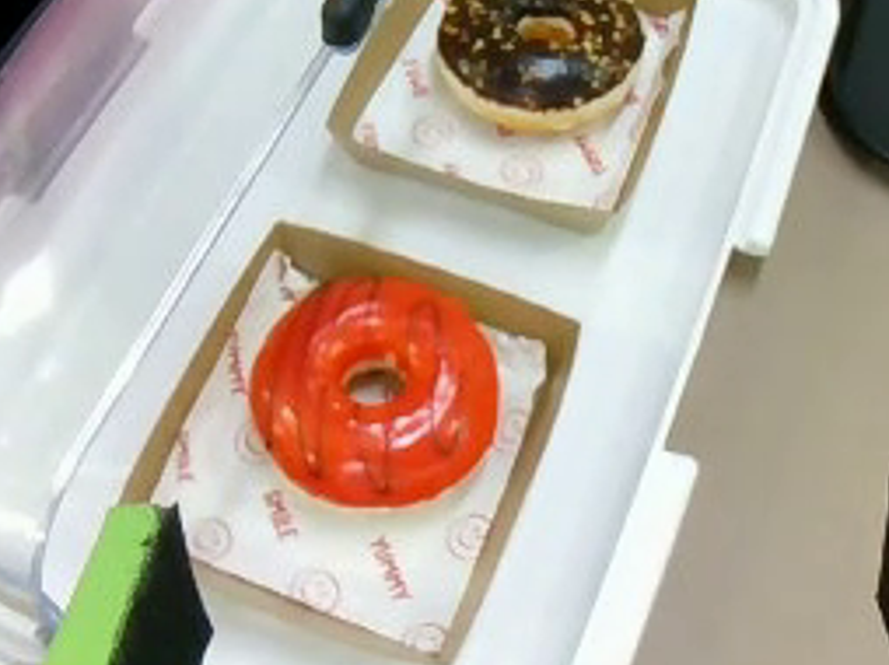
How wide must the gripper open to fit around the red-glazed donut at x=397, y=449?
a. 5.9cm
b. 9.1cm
b.

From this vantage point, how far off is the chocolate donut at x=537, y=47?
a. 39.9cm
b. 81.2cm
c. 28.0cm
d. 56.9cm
d.

